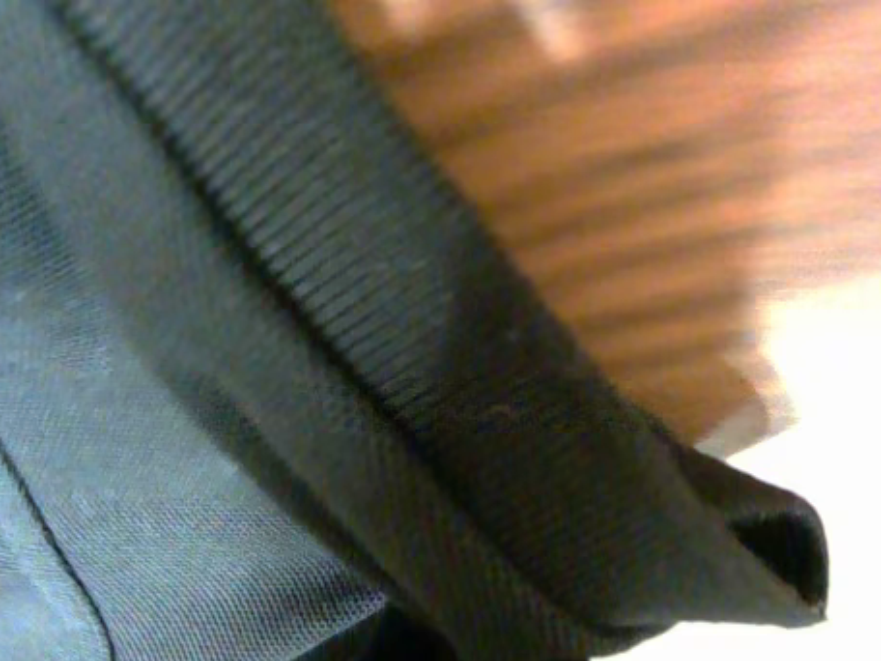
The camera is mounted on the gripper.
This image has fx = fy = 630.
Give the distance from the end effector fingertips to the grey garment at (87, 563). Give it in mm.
68mm

